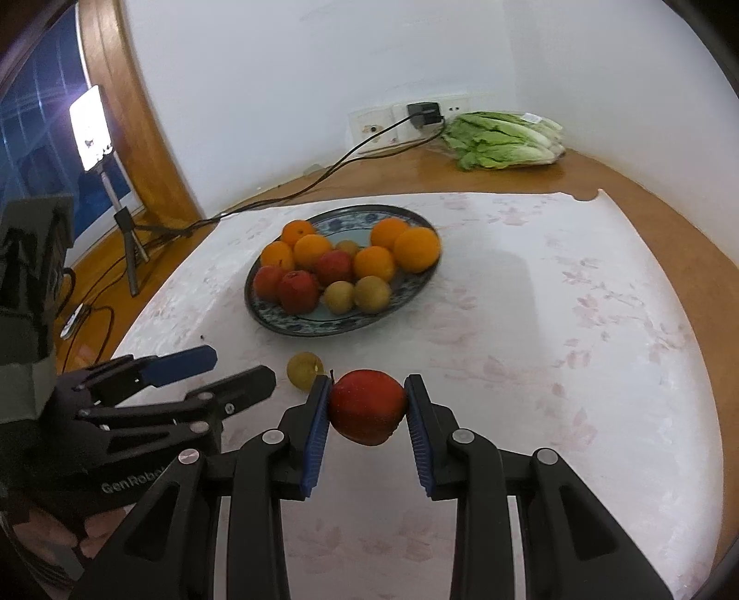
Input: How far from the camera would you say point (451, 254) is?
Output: 9.6 inches
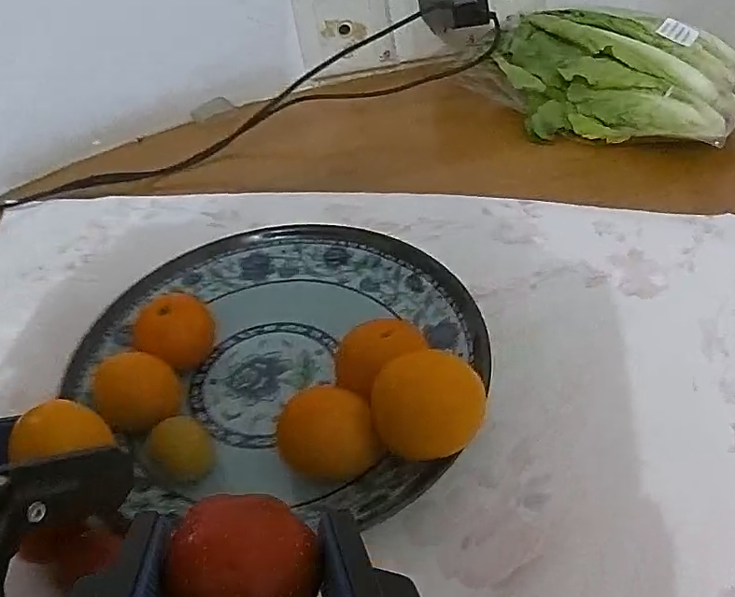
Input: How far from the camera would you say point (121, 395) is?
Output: 7.9 inches
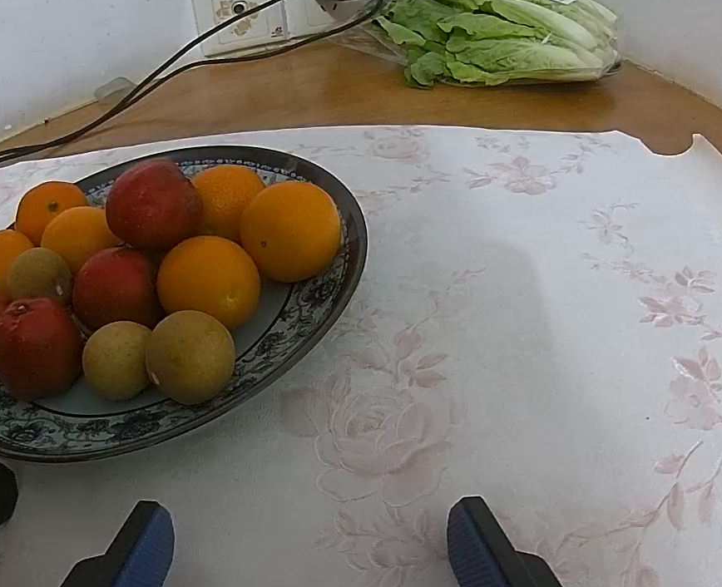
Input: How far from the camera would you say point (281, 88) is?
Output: 15.0 inches
